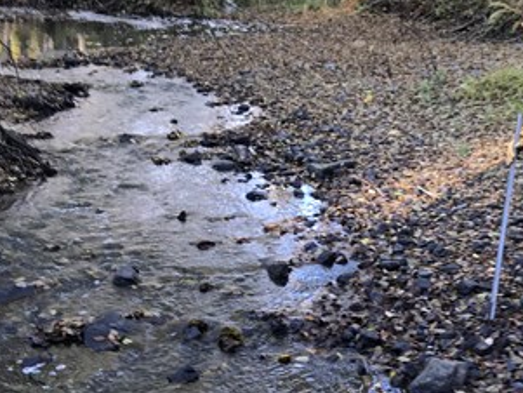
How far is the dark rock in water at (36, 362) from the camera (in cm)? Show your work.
Endpoints: (20, 369), (52, 358)
Real size ≈ 26.3 cm
Apparent size = √((52 - 20)² + (369 - 358)²) = 34 px
Focal length ≈ 700 px
Distance from the camera = focal length × real size / apparent size = 700 × 26.3 / 34 = 541.5 cm
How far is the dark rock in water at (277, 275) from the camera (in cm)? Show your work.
Endpoints: (265, 269), (292, 269)
Real size ≈ 27.3 cm
Apparent size = 292 - 265 = 27 px
Distance from the camera = focal length × real size / apparent size = 700 × 27.3 / 27 = 707.8 cm
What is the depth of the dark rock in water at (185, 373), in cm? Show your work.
Endpoints: (168, 376), (199, 376)
Real size ≈ 24.3 cm
Apparent size = 199 - 168 = 31 px
Distance from the camera = focal length × real size / apparent size = 700 × 24.3 / 31 = 548.7 cm
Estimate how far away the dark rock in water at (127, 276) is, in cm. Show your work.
Endpoints: (112, 278), (139, 278)
Real size ≈ 27.1 cm
Apparent size = 139 - 112 = 27 px
Distance from the camera = focal length × real size / apparent size = 700 × 27.1 / 27 = 702.6 cm
